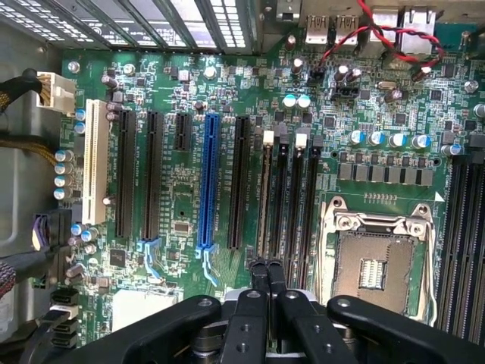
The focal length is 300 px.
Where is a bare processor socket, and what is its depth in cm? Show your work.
Position in the image: (377, 261)
Opposite edges: (319, 253), (431, 263)
Apparent size = sqrt((431 - 319)^2 + (263 - 253)^2) = 112 px
Actual size: about 7.4 cm
Depth = focal length * actual size / apparent size = 300 * 7.4 / 112 = 19.8 cm
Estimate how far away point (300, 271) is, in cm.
20.5
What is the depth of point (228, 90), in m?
0.206
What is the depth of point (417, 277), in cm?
20.1
